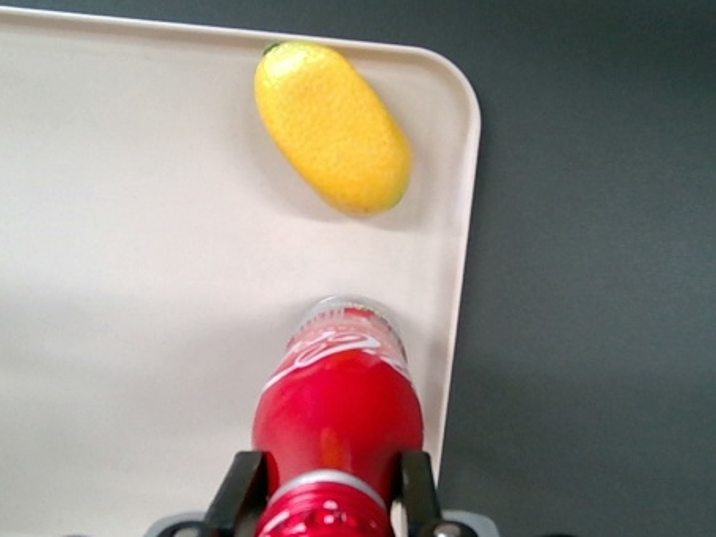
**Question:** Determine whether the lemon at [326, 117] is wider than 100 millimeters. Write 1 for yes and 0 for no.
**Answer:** 0

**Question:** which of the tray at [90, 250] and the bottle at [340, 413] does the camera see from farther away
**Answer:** The tray

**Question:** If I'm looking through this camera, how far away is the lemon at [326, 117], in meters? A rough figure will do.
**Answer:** 0.26 meters

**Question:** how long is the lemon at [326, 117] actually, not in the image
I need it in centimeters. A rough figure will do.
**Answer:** 9 centimeters

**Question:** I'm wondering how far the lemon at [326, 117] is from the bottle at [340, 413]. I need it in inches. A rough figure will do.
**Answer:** 6 inches

